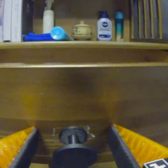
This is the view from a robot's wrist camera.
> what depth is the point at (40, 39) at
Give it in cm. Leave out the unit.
46.2
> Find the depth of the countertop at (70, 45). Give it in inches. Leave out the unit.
11.1
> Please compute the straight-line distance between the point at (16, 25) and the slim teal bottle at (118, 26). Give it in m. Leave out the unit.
0.406
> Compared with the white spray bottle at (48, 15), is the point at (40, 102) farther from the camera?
no
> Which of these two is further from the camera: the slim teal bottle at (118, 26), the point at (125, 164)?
slim teal bottle at (118, 26)
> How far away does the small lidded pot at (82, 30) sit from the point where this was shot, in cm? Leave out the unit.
53.1
